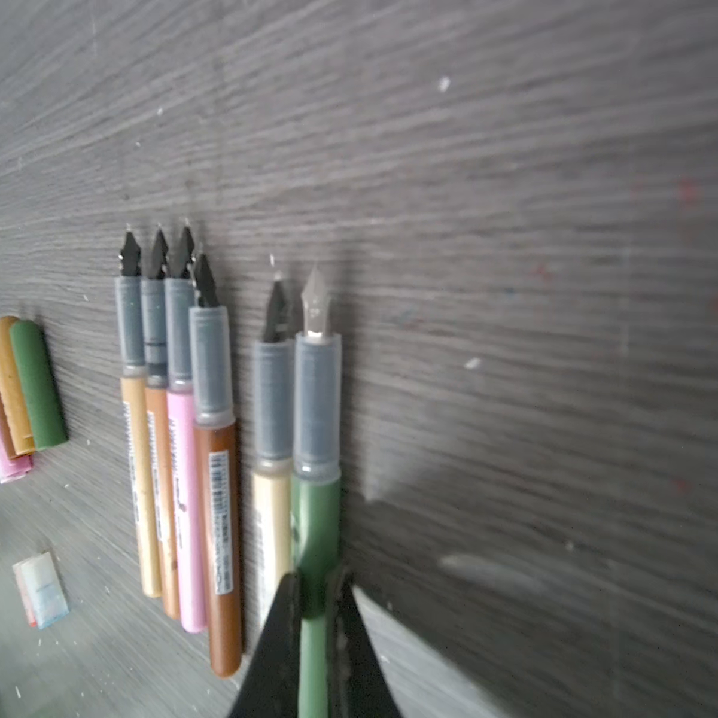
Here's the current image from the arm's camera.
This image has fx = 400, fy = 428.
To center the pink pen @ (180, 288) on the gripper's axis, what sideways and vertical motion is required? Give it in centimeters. You'd move 3.6 centimeters to the left and 5.5 centimeters up.
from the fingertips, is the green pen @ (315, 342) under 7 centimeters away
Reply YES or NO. YES
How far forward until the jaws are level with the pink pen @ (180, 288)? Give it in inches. Around 1.8 inches to go.
